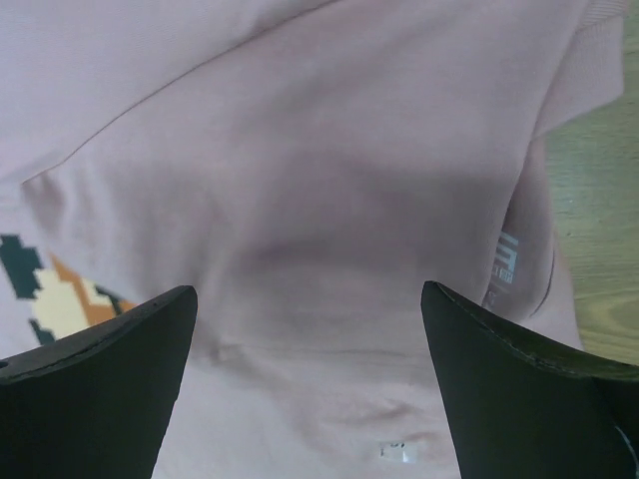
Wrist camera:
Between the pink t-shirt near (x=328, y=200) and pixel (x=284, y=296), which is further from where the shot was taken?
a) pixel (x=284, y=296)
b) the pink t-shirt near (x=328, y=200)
a
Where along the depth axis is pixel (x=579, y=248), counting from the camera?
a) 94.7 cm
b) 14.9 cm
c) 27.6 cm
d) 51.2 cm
b
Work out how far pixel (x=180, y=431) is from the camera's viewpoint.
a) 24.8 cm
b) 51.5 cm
a
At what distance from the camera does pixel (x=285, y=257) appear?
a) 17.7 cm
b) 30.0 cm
a
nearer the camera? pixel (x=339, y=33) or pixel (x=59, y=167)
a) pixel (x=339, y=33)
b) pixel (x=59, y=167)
a
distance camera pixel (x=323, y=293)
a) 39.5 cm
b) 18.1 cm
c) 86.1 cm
b
